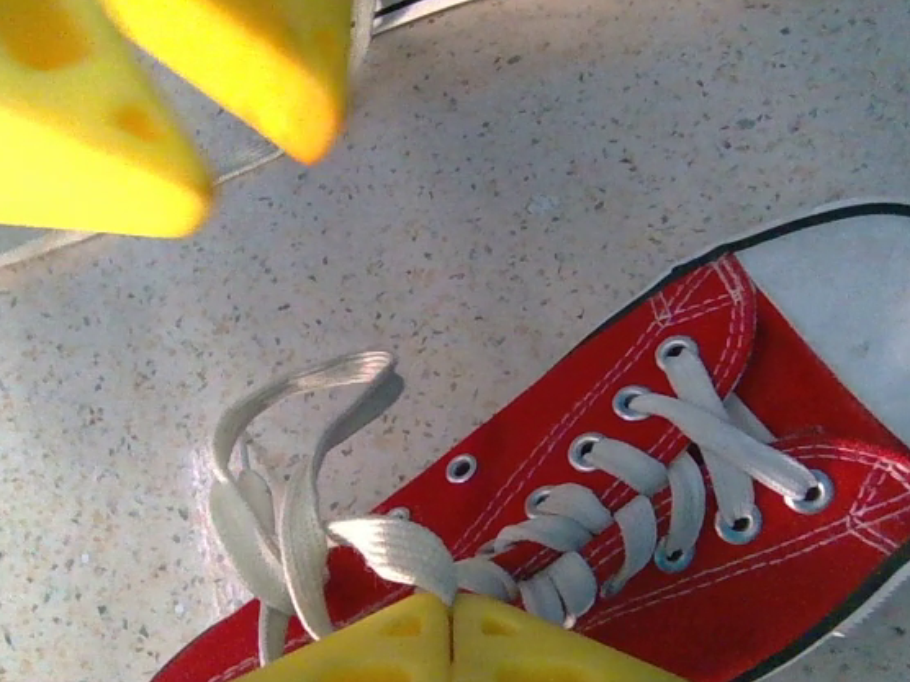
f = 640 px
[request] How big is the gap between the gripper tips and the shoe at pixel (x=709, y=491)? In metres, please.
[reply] around 0.072 m
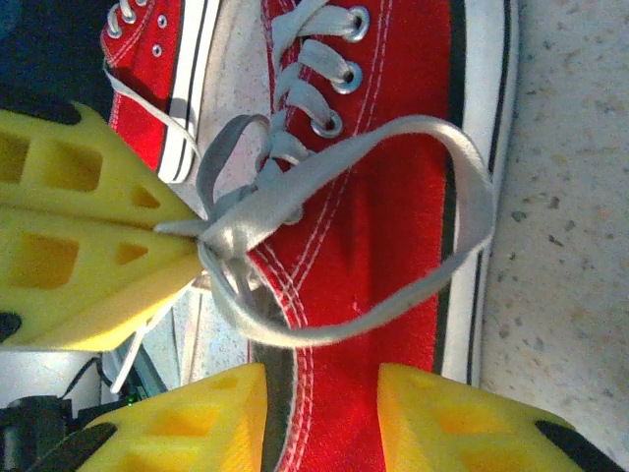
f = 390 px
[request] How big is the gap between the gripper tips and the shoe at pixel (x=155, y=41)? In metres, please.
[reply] around 0.275 m
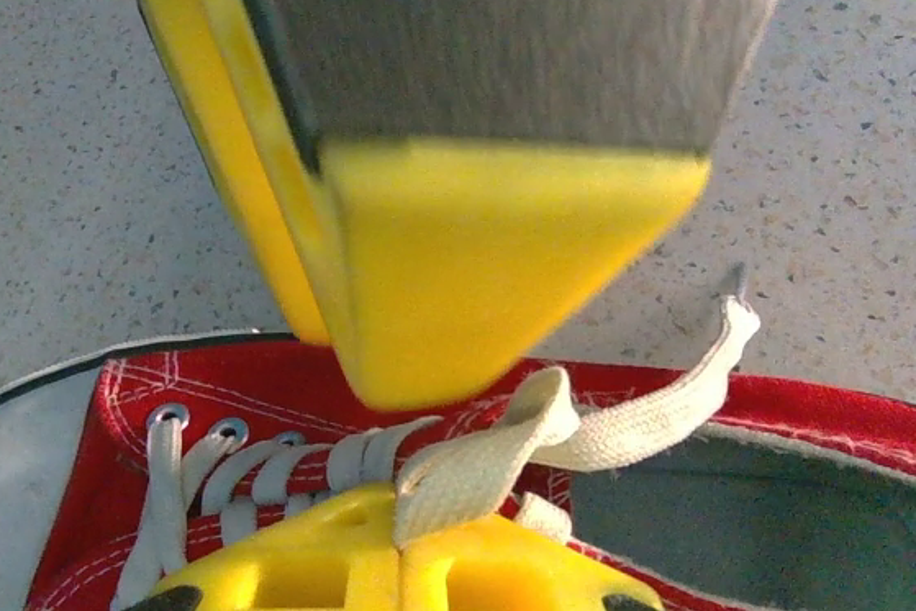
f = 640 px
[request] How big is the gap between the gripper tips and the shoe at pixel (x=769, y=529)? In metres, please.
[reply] around 0.064 m
